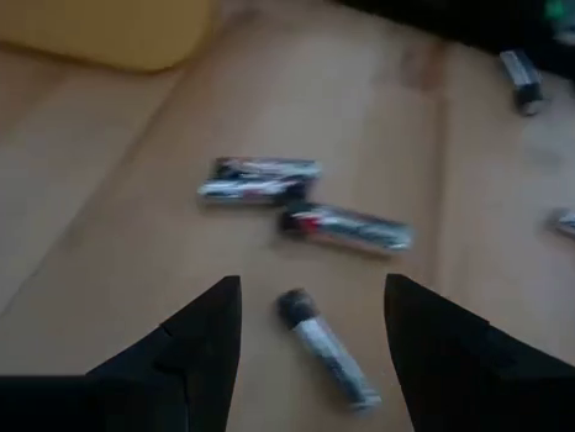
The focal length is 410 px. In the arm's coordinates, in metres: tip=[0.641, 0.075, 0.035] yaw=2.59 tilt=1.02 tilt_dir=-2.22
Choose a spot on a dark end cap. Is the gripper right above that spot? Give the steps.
Dark end cap: at (296, 306)
Spot straight below the gripper: (282, 338)
Offset right in the image ~ 0.004 m
Offset up in the image ~ 0.011 m
Image right, in the arm's axes = (cos(yaw), sin(yaw)) = (cos(2.59), sin(2.59)) = (-0.852, 0.524)
Image up, in the arm's axes = (-sin(yaw), cos(yaw)) = (-0.524, -0.852)
Move = offset right * image right + offset up * image up = 0.004 * (-0.852, 0.524) + 0.011 * (-0.524, -0.852) = (-0.009, -0.007) m
New position = tip + move = (0.641, 0.075) + (-0.009, -0.007) = (0.632, 0.068) m
Distance to move = sqrt((-0.009)**2 + (-0.007)**2) = 0.011 m
Lined up (within 0.02 m)? 0.011 < 0.02, so yes
